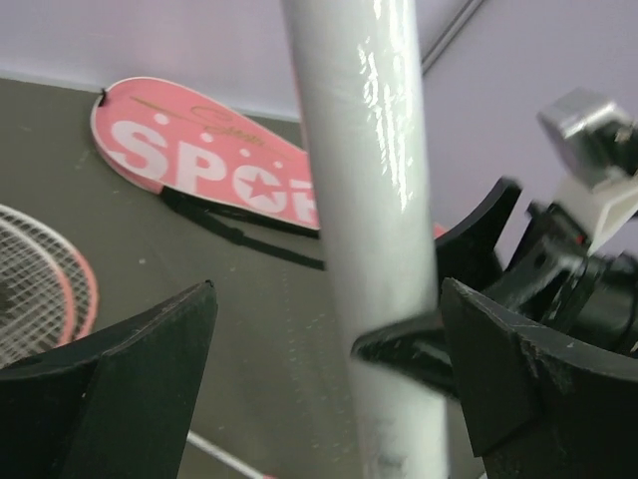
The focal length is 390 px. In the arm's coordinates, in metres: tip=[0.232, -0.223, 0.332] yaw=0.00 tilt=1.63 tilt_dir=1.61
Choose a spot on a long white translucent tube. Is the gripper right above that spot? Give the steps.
Long white translucent tube: pixel (353, 47)
Where the gripper would land: (148, 473)
Offset right in the picture ≈ -0.017 m, ignoring height (the point only appears right of the landing spot because of the viewpoint)
Offset up in the picture ≈ 0.097 m
Picture right, in the arm's axes = (cos(yaw), sin(yaw)) = (cos(0.00), sin(0.00)) = (1.000, 0.000)
Picture up, in the arm's axes = (-sin(yaw), cos(yaw)) = (0.000, 1.000)
Move = offset right × picture right + offset up × picture up = -0.017 × (1.000, 0.000) + 0.097 × (0.000, 1.000) = (-0.017, 0.097) m
Goal = tip + move = (0.232, -0.223) + (-0.017, 0.097) = (0.215, -0.126) m
Length of the move = √((-0.017)² + 0.097²) = 0.098 m
Lined up (within 0.02 m)? 0.098 ≥ 0.02, so no
